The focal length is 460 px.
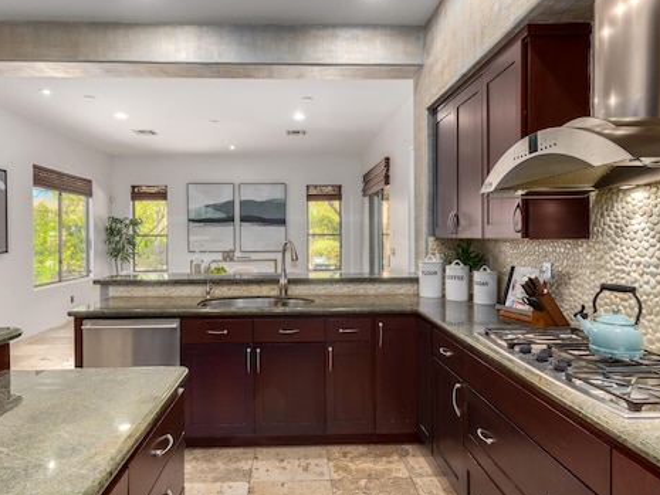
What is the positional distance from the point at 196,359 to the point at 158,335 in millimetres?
275

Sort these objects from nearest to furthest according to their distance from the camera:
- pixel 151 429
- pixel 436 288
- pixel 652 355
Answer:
1. pixel 151 429
2. pixel 652 355
3. pixel 436 288

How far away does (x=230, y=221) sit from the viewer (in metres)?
8.06

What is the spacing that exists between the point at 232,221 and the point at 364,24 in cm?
537

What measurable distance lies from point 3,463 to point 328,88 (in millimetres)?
4077

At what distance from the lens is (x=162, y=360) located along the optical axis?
108 inches

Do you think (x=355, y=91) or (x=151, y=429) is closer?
(x=151, y=429)

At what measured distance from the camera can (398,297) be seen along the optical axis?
11.0ft

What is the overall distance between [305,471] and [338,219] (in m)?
5.93

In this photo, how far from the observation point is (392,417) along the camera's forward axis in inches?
115

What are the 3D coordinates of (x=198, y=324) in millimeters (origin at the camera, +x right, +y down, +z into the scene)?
(-811, 469, 2770)

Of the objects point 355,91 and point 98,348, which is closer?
point 98,348

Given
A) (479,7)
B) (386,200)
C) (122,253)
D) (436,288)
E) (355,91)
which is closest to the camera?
(479,7)

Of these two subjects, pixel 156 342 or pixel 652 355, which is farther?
pixel 156 342

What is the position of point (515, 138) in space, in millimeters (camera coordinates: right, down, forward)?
(842, -498, 2098)

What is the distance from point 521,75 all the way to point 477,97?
486 millimetres

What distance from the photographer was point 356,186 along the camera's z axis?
821cm

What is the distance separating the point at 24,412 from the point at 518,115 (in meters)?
2.13

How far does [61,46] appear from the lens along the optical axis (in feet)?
9.92

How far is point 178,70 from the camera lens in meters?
3.21

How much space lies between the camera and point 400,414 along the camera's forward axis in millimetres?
2915

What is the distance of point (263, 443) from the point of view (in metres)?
2.88

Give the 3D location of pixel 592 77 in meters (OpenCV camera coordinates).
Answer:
(1.15, -0.75, 2.04)
